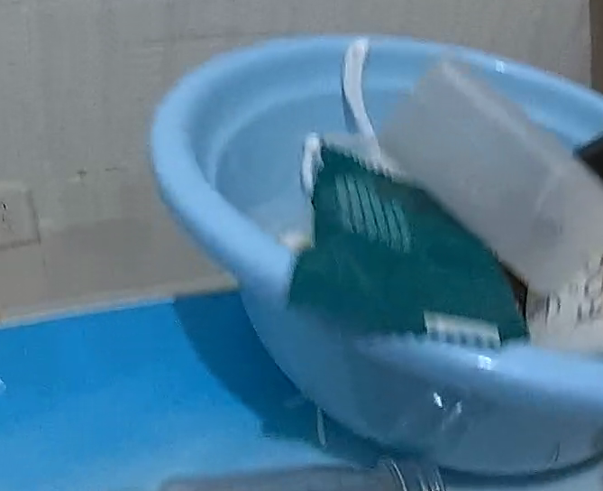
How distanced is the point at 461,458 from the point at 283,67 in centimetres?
19.1

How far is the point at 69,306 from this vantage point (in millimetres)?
812

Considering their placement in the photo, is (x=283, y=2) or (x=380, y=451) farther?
(x=283, y=2)

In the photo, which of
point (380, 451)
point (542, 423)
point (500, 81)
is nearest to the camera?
point (542, 423)

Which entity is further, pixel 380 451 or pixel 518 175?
pixel 380 451

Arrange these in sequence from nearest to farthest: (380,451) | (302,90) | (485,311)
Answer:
(485,311) < (380,451) < (302,90)

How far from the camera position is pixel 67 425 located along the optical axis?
187 millimetres

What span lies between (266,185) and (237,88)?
0.148 feet

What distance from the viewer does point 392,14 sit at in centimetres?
67.8

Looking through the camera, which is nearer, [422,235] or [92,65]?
[422,235]

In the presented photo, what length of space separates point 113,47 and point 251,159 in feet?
1.53

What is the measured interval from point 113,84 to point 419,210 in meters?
0.59

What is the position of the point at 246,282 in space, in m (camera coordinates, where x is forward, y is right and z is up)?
(0.119, -0.012, -0.008)

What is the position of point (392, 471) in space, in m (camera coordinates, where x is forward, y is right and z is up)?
(0.147, 0.026, -0.064)

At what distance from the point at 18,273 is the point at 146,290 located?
204mm

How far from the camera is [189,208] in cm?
13.4

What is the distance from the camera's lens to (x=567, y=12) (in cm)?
72.6

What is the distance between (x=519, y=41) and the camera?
744 millimetres

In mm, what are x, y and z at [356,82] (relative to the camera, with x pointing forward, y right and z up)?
(278, 28, 85)

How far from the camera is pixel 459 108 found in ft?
0.40

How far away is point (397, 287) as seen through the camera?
4.24 inches

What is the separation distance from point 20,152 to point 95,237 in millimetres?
173

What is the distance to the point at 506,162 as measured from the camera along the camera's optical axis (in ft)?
0.40
